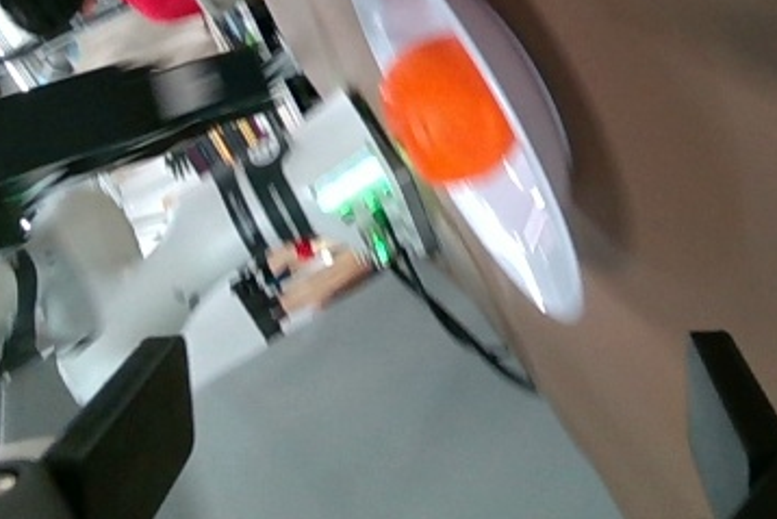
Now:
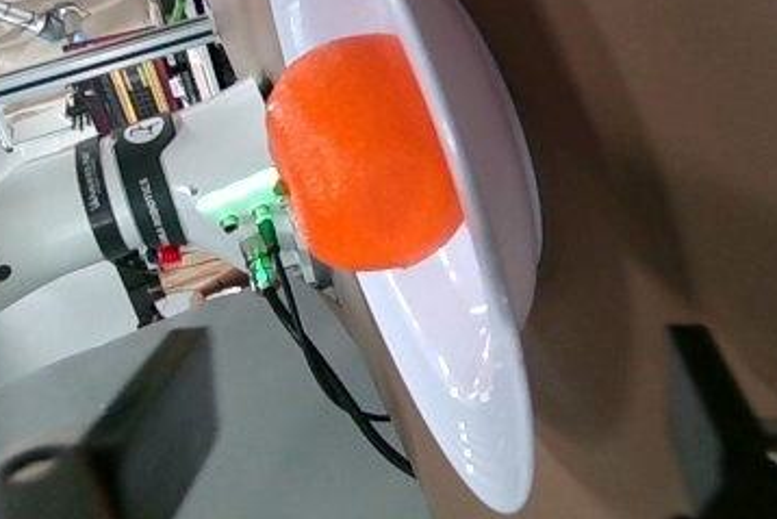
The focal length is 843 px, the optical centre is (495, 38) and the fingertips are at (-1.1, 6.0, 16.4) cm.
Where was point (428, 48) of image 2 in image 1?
[473, 37]
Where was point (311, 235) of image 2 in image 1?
[425, 166]
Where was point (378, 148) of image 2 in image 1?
[455, 99]
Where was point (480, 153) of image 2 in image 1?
[519, 99]
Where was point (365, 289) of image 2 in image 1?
[464, 211]
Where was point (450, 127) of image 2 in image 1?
[496, 83]
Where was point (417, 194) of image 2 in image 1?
[481, 122]
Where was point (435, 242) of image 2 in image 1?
[497, 150]
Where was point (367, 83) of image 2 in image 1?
[438, 63]
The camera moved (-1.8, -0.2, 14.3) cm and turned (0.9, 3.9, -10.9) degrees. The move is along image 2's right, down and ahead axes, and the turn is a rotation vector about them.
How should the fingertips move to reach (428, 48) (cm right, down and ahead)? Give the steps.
In image 1: (473, 37)
Lens distortion: small, but the shift is too small to rely on once the turn is undone
Depth ≈ 18.0 cm
Right of the camera = (x - centre x) · depth / focal length = (428 - 495) · 18.0 / 843 = -1.4 cm
Down from the camera = (y - centre y) · depth / focal length = (48 - 38) · 18.0 / 843 = 0.2 cm
From the fingertips = (right, down, depth) - fingertips = (-1.4, 0.2, 18.0) - (-1.1, 6.0, 16.4) = (-0.3, -5.8, 1.6) cm
Between the fingers? no
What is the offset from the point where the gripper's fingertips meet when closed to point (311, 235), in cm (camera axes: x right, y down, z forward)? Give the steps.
In image 1: (425, 166)
Lens distortion: small
Corrected for the turn = (425, 166) rotated by (-0.9, -3.9, 10.9) degrees = (342, 159)
Disparity in y = 159 - 235 = -76 px
Pixels from centre = 159 - 38 = 121 px
Depth = (focal length · move down - pixels from centre · move ahead) / disparity = (843 · (-0.2) - 121 · 14.3) / (-76) = (-168.6 - 1730.3) / (-76) = -1898.9 / (-76) = 25.0 cm
Right of the camera = (x - centre x) · depth / focal length = (311 - 495) · 25.0 / 843 = -5.5 cm
Down from the camera = (y - centre y) · depth / focal length = (235 - 38) · 25.0 / 843 = 5.8 cm
From the fingertips = (right, down, depth) - fingertips = (-5.5, 5.8, 25.0) - (-1.1, 6.0, 16.4) = (-4.4, -0.2, 8.6) cm
Between the fingers? no
